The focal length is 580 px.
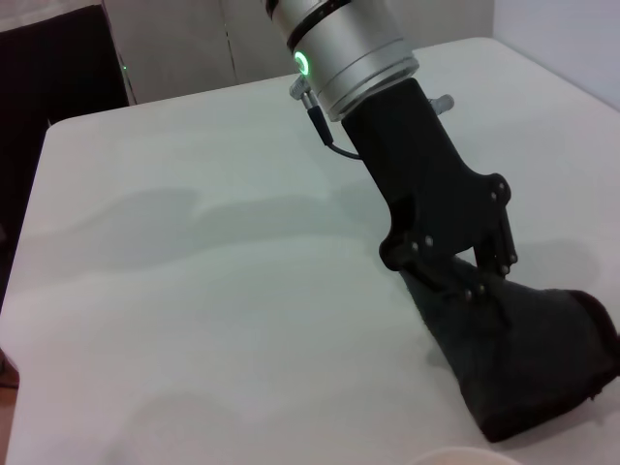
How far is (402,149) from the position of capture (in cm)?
30.3

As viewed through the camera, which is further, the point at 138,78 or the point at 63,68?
the point at 138,78

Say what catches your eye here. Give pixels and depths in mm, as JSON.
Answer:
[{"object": "rag", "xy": [527, 358], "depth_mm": 301}]

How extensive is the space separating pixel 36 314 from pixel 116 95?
3.110 feet

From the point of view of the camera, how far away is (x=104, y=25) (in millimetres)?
1210

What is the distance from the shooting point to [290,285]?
1.425ft

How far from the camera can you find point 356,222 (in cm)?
49.0

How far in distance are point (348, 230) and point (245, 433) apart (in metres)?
0.20

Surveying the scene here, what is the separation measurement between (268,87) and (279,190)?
0.23m

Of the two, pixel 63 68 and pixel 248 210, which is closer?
pixel 248 210

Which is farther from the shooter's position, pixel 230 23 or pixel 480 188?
pixel 230 23

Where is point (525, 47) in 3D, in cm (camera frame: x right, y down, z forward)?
(25.2, -22.4, 71.4)

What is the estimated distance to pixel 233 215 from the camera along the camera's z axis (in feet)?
1.68

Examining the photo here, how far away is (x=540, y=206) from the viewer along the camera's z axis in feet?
1.58

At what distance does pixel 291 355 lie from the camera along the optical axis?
38.1cm

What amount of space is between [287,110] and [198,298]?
1.010 ft

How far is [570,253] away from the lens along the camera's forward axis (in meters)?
0.43

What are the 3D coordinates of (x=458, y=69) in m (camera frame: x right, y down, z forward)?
(0.171, -0.199, 0.711)
